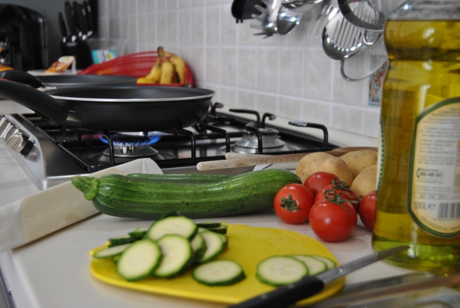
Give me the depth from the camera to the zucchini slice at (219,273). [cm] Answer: 63.8
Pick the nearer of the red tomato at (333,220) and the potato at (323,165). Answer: red tomato
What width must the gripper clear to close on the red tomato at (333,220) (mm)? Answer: 42
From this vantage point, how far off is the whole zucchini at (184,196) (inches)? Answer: 30.4
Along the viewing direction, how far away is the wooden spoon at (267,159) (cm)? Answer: 89.7
